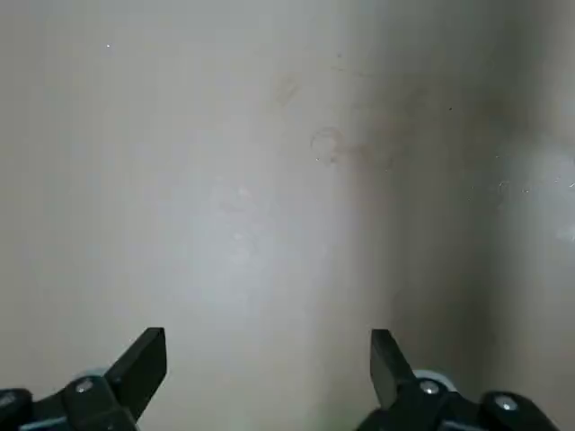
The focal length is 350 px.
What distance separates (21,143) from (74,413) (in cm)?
66.4

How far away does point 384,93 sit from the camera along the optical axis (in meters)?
0.543

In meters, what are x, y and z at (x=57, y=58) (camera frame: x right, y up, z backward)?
(-0.375, 0.262, -0.558)

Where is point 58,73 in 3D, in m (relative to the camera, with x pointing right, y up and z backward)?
(-0.375, 0.240, -0.562)

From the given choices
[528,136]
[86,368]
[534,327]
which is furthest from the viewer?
[86,368]

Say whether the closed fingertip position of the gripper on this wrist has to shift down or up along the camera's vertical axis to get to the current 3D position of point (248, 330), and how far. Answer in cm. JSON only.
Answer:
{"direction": "down", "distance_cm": 14.7}

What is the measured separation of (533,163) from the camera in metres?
0.549

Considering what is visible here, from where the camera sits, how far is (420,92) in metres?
0.540

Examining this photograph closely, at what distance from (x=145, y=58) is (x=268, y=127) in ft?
0.737

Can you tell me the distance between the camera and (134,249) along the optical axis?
1.993 ft

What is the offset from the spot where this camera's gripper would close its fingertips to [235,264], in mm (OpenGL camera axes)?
(-84, -25, -447)

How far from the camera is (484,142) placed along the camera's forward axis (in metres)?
0.547

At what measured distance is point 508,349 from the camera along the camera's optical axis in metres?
0.603

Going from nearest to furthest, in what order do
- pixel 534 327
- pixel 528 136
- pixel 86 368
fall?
pixel 528 136 < pixel 534 327 < pixel 86 368

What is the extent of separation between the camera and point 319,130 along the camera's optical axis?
1.830ft

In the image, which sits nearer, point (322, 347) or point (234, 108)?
point (234, 108)

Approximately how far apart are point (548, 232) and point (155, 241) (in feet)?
2.156

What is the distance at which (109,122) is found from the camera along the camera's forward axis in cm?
57.2

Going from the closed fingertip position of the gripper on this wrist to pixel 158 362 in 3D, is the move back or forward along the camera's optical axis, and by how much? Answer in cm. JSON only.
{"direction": "back", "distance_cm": 2.0}

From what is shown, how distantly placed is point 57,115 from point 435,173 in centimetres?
62.7

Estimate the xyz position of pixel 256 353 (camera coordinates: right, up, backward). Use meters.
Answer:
(-0.059, -0.241, -0.630)

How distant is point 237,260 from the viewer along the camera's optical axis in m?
0.601

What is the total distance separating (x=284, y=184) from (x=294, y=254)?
0.120 m

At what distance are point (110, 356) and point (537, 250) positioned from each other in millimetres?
776

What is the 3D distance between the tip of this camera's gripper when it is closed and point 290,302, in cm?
46.3

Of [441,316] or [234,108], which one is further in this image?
[441,316]

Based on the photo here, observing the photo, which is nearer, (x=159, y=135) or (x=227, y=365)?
(x=159, y=135)
